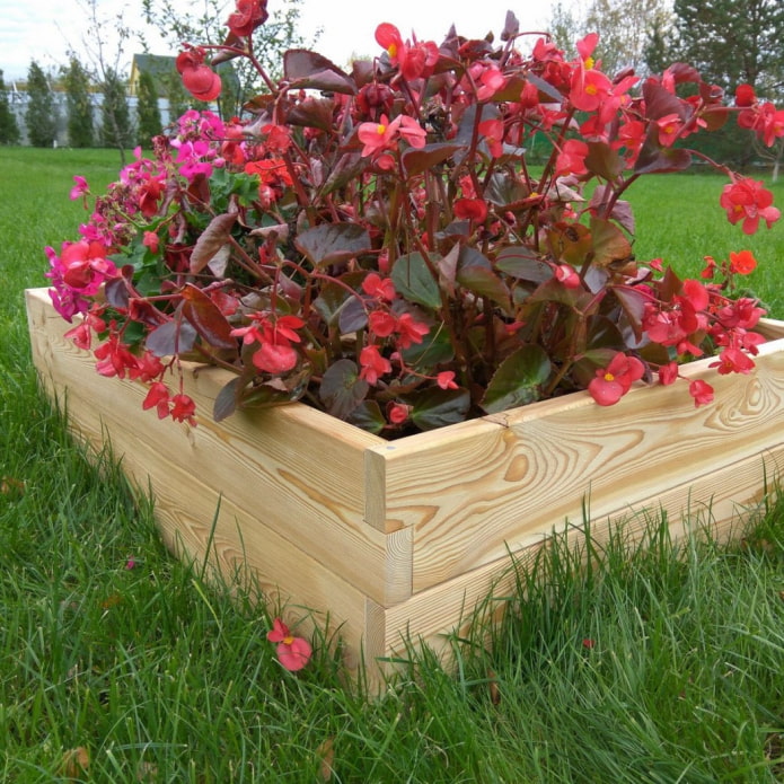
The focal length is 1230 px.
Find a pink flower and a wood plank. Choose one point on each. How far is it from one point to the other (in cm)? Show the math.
Pink flower: at (615, 379), depth ≈ 143.1 cm
Wood plank: at (499, 577), depth ≈ 142.5 cm
Offset in the image plane ≈ 26.6 cm
Depth offset = 143.1 - 142.5 = 0.6 cm
Total distance = √(offset in the image plane² + depth offset²) = √(26.6² + 0.6²) = 26.6 cm
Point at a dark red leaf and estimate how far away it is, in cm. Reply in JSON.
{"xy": [333, 243], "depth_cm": 141.3}
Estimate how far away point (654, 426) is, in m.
1.536
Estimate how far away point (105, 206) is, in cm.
177.6
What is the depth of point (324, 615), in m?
1.436
